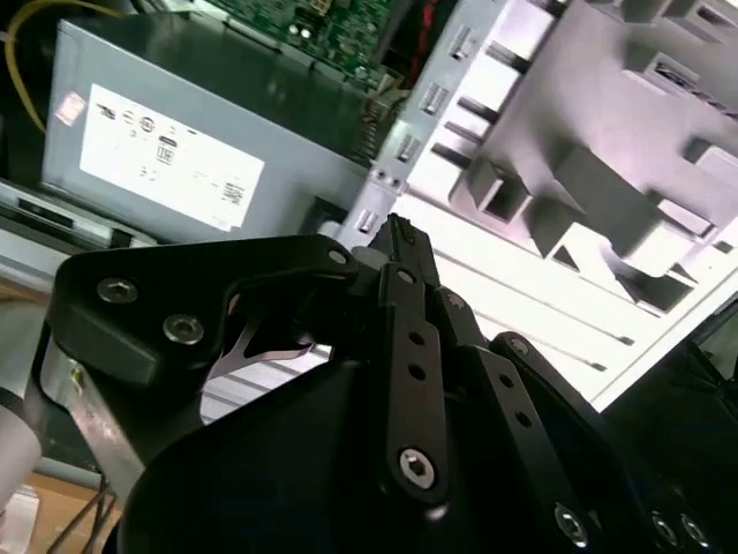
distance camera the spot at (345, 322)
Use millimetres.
116 mm.
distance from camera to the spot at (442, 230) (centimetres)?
39.4 cm.
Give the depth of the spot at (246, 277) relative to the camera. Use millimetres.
95 mm.
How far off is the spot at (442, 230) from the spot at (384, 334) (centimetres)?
31.1 cm.
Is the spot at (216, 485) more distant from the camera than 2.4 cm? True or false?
True.
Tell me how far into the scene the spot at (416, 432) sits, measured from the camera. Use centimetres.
7.2 cm.
